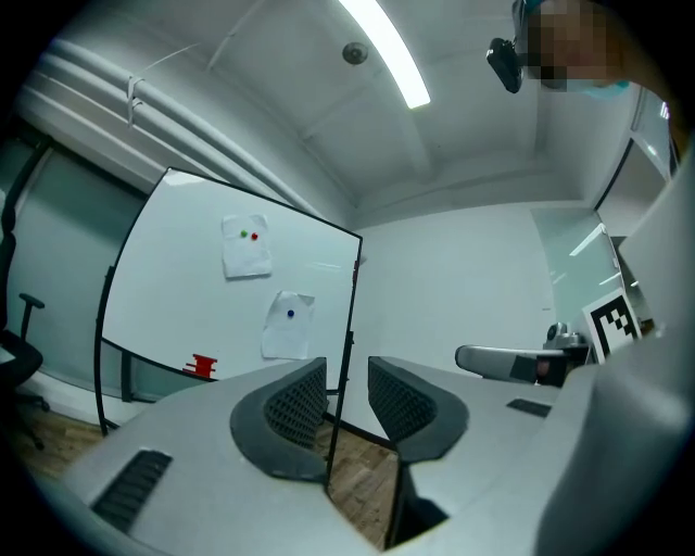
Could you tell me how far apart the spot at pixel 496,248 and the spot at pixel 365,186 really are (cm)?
They're about 204.9 cm apart.
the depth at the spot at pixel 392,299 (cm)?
Maybe 165.0 cm.
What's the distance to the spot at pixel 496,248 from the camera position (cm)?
Approximately 118.6 cm.
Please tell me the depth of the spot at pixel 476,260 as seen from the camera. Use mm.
I'd say 1280 mm.
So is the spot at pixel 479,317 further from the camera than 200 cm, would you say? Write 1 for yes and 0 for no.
0
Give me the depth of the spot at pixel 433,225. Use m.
That's 1.657 m.
